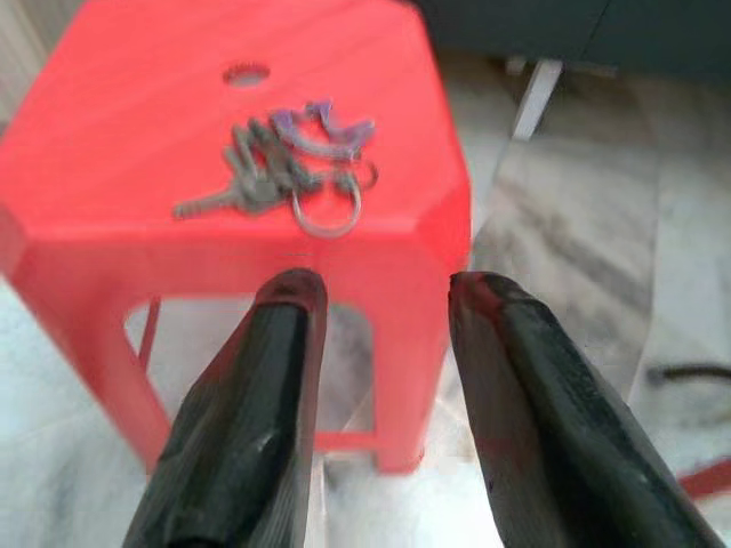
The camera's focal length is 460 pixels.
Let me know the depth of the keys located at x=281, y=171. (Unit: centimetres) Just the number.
21.3
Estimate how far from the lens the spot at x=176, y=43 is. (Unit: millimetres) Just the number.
279
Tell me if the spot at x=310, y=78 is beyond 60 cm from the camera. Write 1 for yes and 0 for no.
0
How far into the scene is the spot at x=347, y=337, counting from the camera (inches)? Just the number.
25.9
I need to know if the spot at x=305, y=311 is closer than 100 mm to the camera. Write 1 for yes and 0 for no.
1
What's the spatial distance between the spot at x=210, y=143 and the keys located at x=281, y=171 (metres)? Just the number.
0.042
